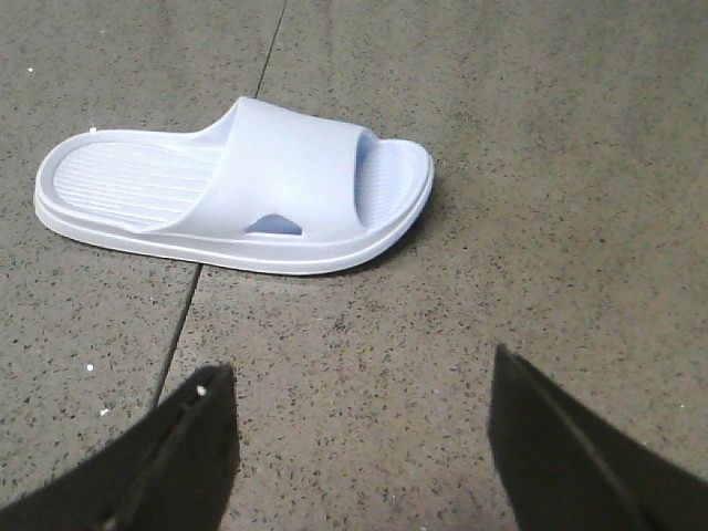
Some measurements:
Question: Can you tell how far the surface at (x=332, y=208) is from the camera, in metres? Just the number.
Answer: 0.300

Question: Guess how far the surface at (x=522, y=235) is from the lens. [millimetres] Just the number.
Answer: 334

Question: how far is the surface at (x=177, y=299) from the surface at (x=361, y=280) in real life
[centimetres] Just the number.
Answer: 10.3

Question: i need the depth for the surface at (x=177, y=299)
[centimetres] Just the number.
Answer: 30.4

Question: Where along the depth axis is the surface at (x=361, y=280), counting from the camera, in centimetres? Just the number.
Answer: 31.3

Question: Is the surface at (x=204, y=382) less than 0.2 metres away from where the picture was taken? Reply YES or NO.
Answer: YES.

